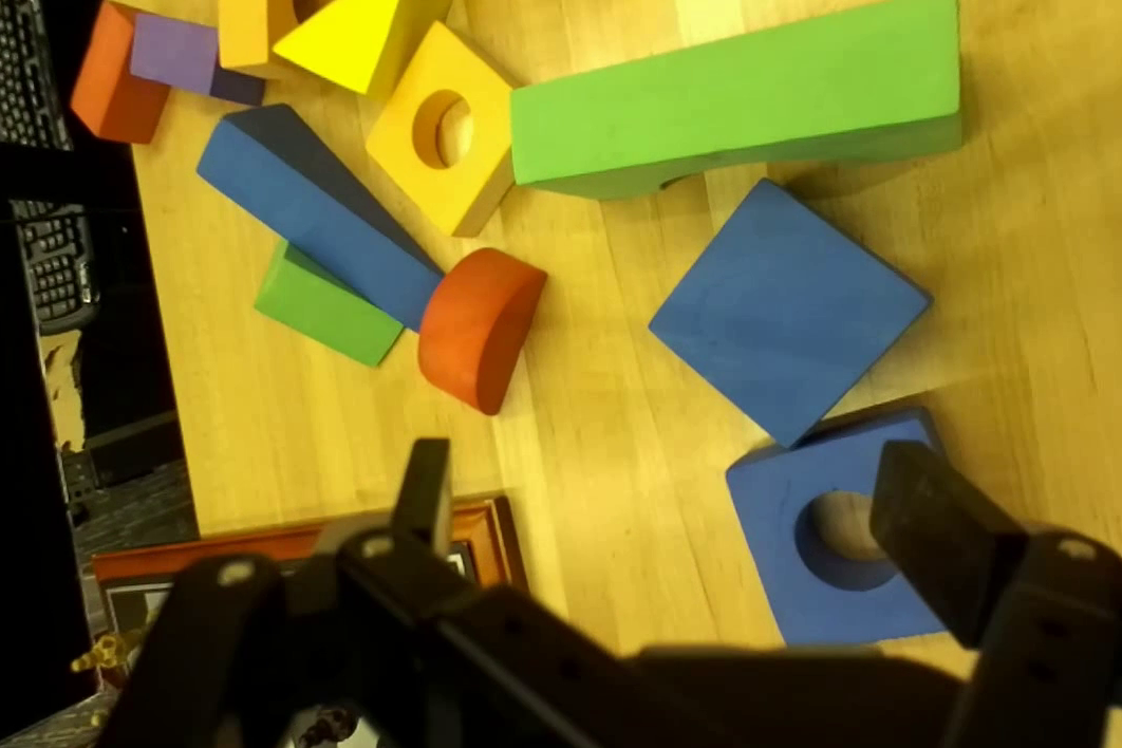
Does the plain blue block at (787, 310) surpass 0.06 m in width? Yes.
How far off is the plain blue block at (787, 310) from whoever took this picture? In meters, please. 0.296 m.
